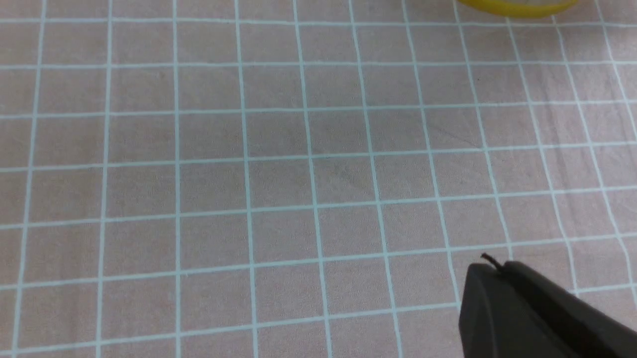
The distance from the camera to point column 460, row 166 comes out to 36.3 centimetres.
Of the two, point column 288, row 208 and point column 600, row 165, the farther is point column 600, row 165.
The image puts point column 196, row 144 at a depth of 33.3 centimetres.
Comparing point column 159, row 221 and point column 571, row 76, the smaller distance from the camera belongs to point column 159, row 221.
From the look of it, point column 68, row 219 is 30.2 centimetres from the camera.
